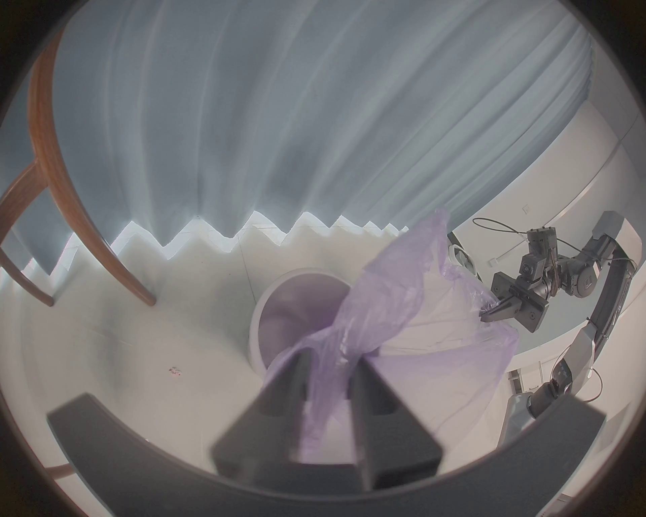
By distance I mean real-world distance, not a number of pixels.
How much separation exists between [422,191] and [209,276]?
963mm

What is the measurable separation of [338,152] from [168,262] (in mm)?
537

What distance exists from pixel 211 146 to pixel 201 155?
49 mm

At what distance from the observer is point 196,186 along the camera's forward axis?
0.38m

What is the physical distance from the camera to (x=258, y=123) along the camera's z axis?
24.1cm

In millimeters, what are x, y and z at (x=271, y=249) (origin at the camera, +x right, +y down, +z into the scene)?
(-180, -36, 590)

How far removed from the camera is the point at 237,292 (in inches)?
17.91

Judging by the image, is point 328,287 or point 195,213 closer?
point 328,287

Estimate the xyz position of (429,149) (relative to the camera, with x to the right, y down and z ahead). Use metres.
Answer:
(0.392, -0.408, 0.512)

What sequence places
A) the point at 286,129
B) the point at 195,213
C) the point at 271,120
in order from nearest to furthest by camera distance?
the point at 271,120
the point at 286,129
the point at 195,213

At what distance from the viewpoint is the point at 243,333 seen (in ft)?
1.33

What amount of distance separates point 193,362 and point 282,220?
0.49 metres

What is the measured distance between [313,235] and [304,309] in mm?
376

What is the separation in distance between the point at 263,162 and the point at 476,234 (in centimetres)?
228.6

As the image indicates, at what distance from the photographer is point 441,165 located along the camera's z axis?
0.63 metres

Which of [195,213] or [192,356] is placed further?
[195,213]

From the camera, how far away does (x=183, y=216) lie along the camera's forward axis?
1.322 feet

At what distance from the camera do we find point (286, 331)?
46.6 cm

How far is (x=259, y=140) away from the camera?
0.30 metres

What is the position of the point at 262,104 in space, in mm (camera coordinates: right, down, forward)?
(-98, -251, 214)

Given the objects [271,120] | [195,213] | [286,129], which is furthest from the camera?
[195,213]

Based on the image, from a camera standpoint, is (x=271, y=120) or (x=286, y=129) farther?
(x=286, y=129)

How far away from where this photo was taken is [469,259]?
1.61 meters
